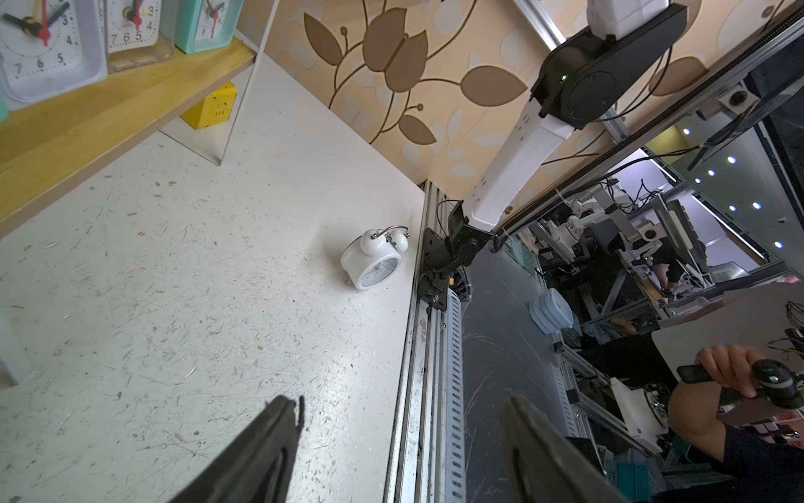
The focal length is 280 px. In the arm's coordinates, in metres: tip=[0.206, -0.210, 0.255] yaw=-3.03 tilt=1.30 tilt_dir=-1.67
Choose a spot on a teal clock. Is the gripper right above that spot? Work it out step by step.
Teal clock: pixel (204, 18)
Where the gripper would land: (228, 484)
Offset right in the picture: about -0.164 m
Offset up in the picture: about 0.257 m
Picture right, in the arm's axes = (cos(yaw), sin(yaw)) = (cos(-3.03), sin(-3.03)) = (-0.994, -0.111)
Picture up, in the arm's axes = (-sin(yaw), cos(yaw)) = (0.111, -0.994)
Move = offset right * picture right + offset up * picture up = -0.164 * (-0.994, -0.111) + 0.257 * (0.111, -0.994) = (0.192, -0.237) m
Target = tip + move = (0.206, -0.210) + (0.192, -0.237) = (0.398, -0.447) m
Distance to move = sqrt(0.192^2 + (-0.237)^2) = 0.305 m
Lined up (within 0.02 m)? 0.305 >= 0.02, so no
